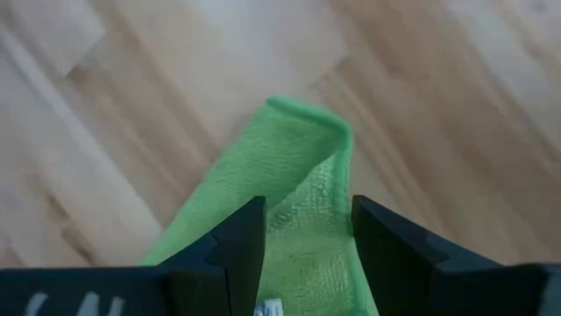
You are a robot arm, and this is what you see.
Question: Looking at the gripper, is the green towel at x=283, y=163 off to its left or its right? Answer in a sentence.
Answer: For the green towel, it's left.

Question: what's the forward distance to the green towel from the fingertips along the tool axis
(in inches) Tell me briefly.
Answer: Approximately 0.9 inches.

